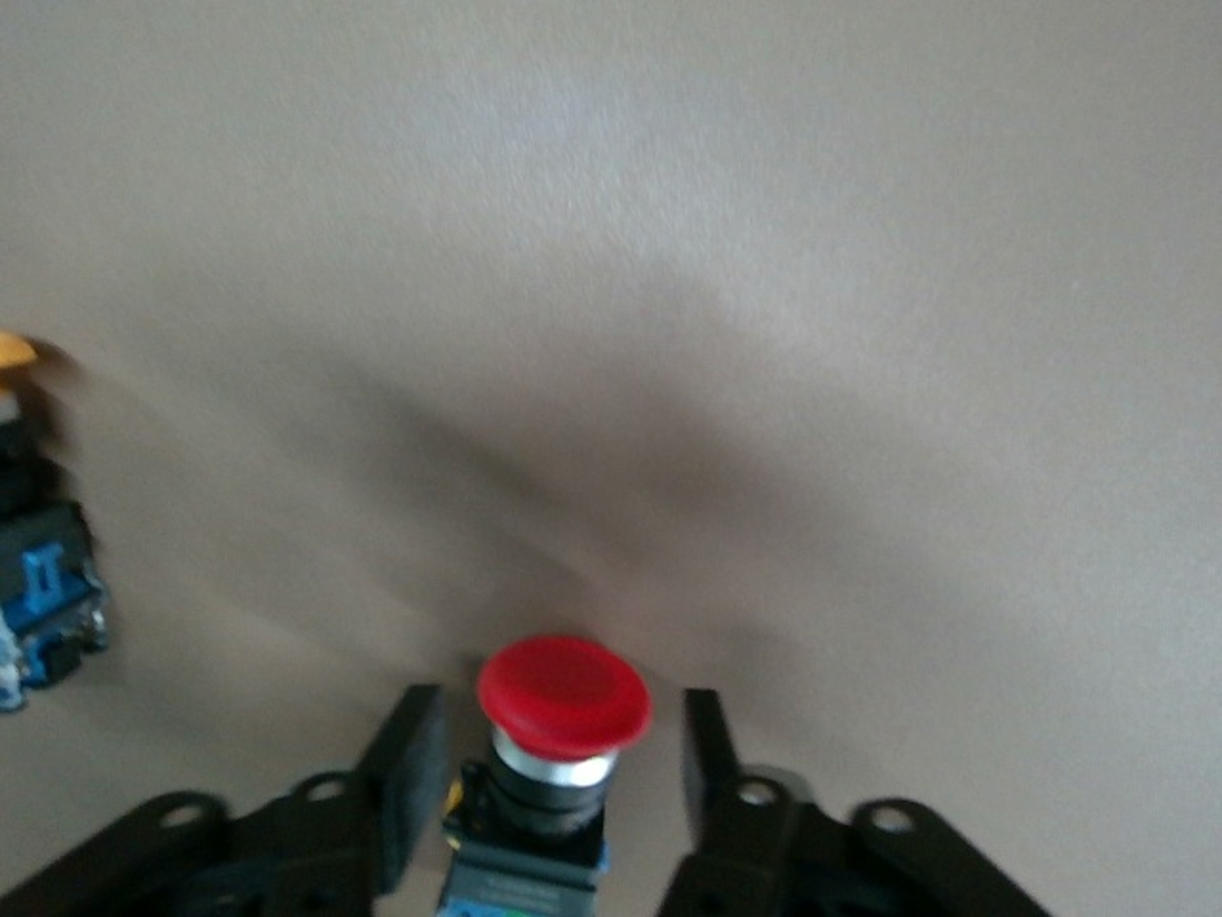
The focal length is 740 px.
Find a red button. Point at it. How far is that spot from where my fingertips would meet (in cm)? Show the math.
Where the fingertips would meet: at (567, 730), depth ≈ 16.4 cm
Red button: at (566, 698), depth ≈ 16.7 cm
Ahead = object depth − fingertip depth = 16.7 − 16.4 = 0.3 cm
Right of the fingertips ≈ 0.0 cm
Down from the fingertips ≈ -0.6 cm
Straight-line distance = √(ahead² + right² + down²) = √(0.3² + 0.0² + (-0.6)²) = 0.7 cm
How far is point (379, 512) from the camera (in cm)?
17.9
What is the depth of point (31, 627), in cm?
16.2
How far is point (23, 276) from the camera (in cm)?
16.8
